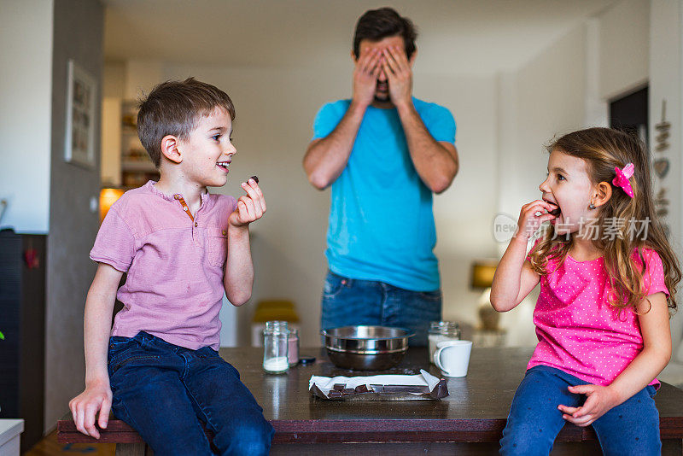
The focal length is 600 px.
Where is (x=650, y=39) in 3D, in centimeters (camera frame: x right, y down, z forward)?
(173, -105, 336)

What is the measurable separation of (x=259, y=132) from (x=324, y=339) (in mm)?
4303

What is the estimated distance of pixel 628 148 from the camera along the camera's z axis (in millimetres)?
1195

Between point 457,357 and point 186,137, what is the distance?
72 cm

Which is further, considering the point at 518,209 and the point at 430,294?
the point at 518,209

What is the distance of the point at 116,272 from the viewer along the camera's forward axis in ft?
3.67

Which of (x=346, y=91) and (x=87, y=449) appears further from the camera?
(x=346, y=91)

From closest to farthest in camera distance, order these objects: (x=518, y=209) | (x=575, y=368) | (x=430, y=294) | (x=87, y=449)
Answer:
(x=575, y=368) → (x=430, y=294) → (x=87, y=449) → (x=518, y=209)

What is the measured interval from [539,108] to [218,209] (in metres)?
4.25

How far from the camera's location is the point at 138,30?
177 inches

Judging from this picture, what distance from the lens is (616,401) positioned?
1008 millimetres

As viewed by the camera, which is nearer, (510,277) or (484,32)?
(510,277)

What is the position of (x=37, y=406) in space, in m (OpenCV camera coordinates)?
(-1.48, 0.87, 2.92)

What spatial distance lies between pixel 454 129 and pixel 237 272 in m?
0.95

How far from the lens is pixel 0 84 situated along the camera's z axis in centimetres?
310

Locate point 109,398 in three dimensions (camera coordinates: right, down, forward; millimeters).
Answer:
(-386, 284, 1002)

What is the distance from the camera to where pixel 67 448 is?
9.18 ft

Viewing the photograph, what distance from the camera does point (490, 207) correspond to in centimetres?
576

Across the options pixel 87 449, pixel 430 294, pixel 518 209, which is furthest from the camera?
pixel 518 209

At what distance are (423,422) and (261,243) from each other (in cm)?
462

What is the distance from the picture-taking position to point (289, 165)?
18.2 feet

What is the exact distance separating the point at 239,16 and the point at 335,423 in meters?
3.73

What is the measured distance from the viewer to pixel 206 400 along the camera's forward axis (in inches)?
39.4
